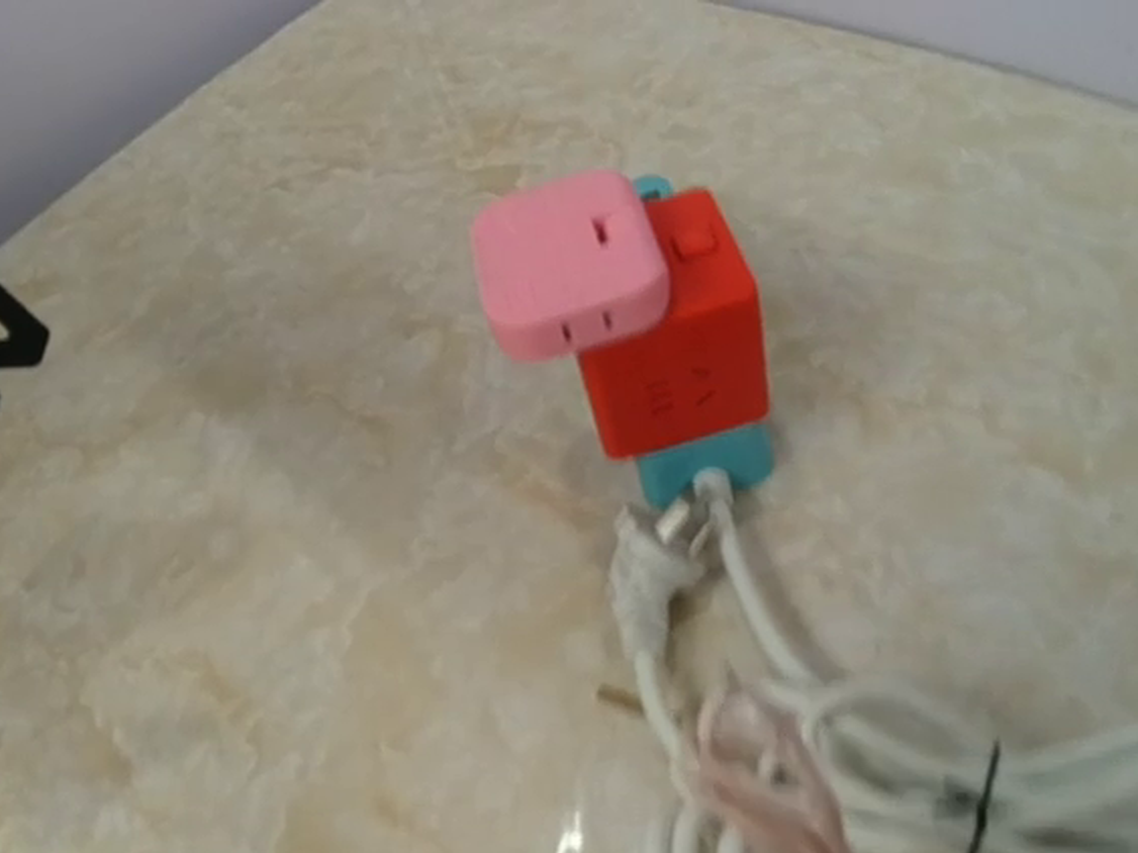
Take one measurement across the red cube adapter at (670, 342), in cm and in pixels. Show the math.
Physical span ≈ 5.4 cm
Edges: (596, 348), (763, 336)
Span in the image = √((763 − 596)² + (348 − 336)²) = 167 px
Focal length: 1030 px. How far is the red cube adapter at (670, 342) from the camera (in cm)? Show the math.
Depth = focal length × physical span / span in the image = 1030 × 5.4 / 167 = 33.3 cm
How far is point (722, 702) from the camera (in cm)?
32.3
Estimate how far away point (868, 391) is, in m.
0.380
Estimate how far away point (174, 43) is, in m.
0.751
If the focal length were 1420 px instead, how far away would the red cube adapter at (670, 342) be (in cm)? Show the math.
Depth = focal length × physical span / span in the image = 1420 × 5.4 / 167 = 45.9 cm
